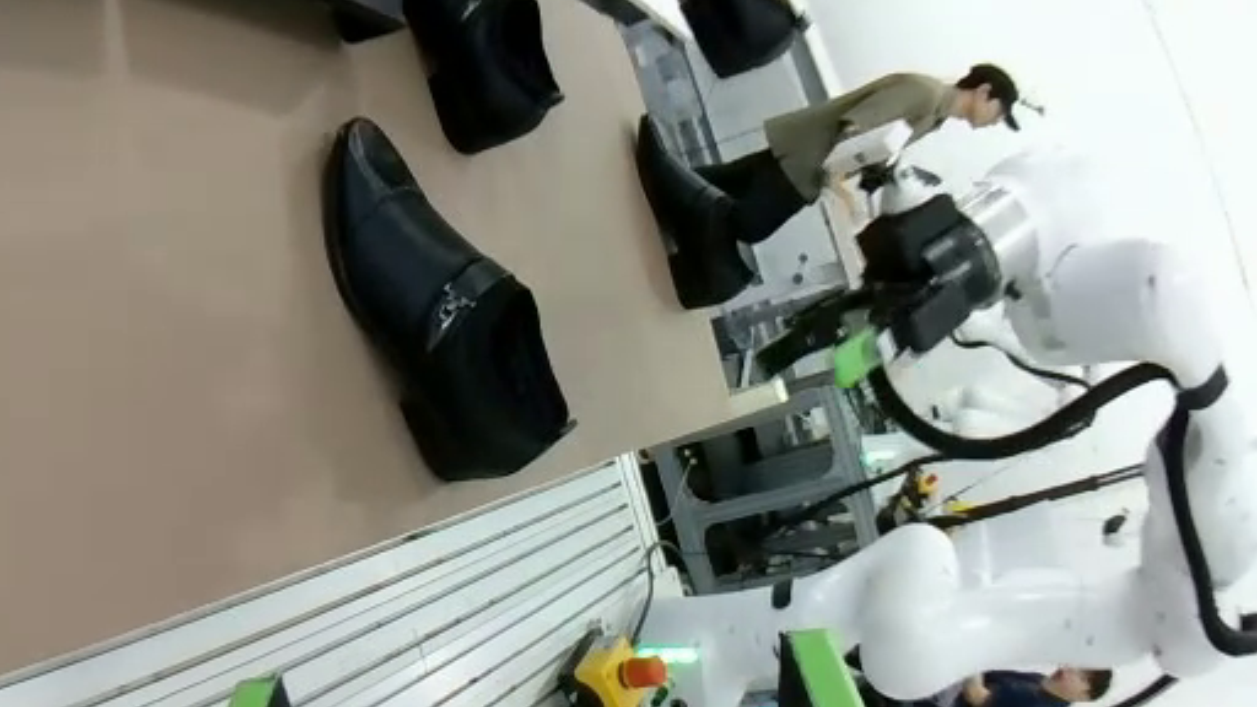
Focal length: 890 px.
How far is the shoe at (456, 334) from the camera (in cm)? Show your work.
Real span ~ 26.9 cm
Edge pixels: (347, 123), (524, 466)
Span in the image = sqrt((524 - 347)**2 + (466 - 123)**2) = 386 px
Depth = focal length * real span / span in the image = 890 * 26.9 / 386 = 62.0 cm
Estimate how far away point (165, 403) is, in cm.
44.8
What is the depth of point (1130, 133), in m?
3.183
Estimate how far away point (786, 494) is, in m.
2.737
